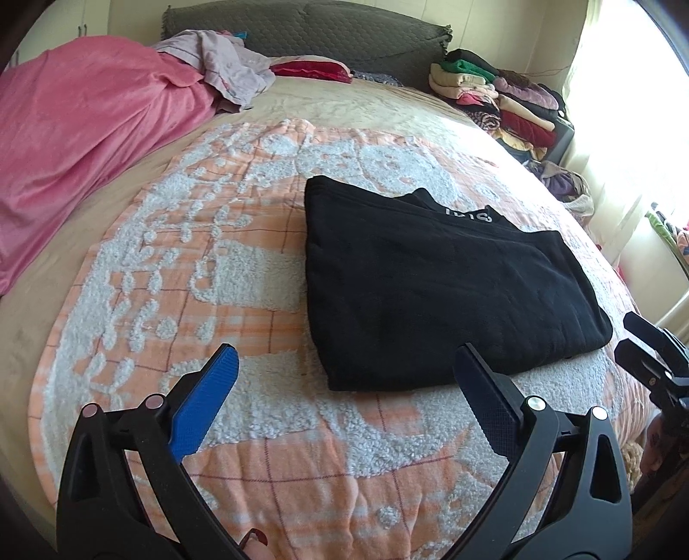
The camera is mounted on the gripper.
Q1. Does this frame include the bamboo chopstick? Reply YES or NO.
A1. NO

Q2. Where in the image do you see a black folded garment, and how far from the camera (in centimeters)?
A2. 430,280, 23 cm

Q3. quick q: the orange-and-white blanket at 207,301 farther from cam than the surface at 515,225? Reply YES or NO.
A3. NO

